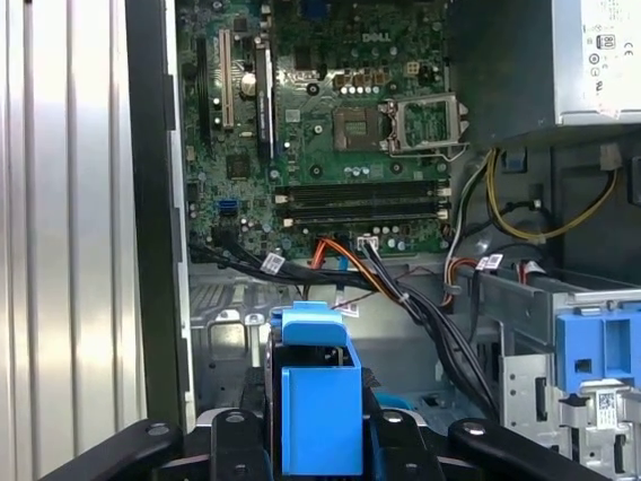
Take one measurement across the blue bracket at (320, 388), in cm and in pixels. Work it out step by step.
Actual size ≈ 2.1 cm
Opposite edges: (281, 389), (361, 388)
Size in pixels = √((361 - 281)² + (389 - 388)²) = 80 px
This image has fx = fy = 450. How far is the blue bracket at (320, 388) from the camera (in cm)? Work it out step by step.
Distance from the camera = focal length × actual size / size in pixels = 450 × 2.1 / 80 = 11.8 cm
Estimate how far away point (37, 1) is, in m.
0.427
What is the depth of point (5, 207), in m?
0.424
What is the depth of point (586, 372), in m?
0.273
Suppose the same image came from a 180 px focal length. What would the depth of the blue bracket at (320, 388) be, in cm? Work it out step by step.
Distance from the camera = focal length × actual size / size in pixels = 180 × 2.1 / 80 = 4.7 cm
